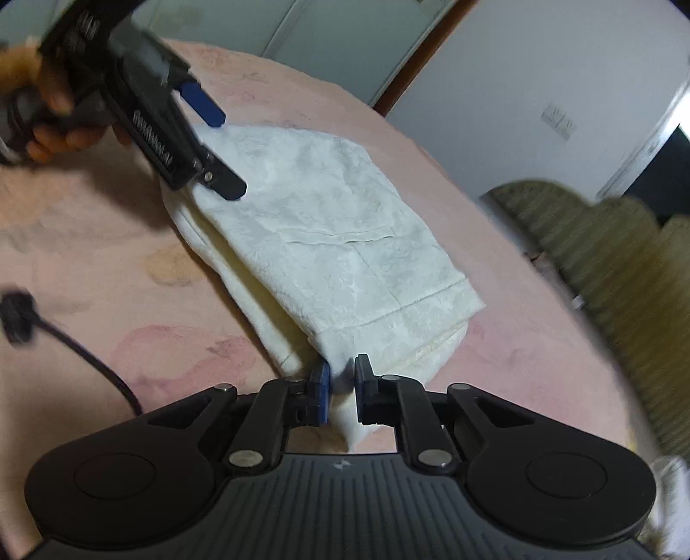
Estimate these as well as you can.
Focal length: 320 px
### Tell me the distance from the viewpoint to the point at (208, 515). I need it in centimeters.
Close to 4 centimeters.

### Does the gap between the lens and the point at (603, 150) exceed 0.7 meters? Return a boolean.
True

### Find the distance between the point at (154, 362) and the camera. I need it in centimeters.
13 centimeters or so.

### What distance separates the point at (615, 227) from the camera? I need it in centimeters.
Estimated at 115 centimeters.

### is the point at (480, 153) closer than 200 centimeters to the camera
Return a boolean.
True

